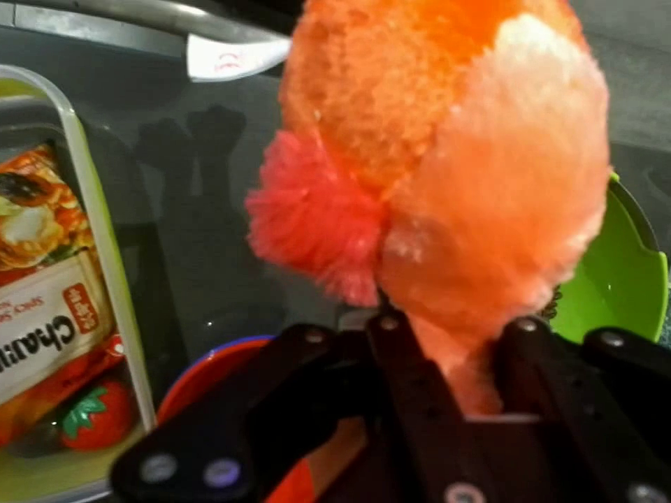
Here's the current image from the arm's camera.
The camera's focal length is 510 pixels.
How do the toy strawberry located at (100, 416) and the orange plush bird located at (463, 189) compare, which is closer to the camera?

orange plush bird

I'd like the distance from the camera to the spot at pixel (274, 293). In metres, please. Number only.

0.370

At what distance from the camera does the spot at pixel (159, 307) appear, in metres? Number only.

0.352

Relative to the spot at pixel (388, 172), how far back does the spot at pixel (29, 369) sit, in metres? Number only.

0.155

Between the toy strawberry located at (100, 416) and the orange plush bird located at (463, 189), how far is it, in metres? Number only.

0.284

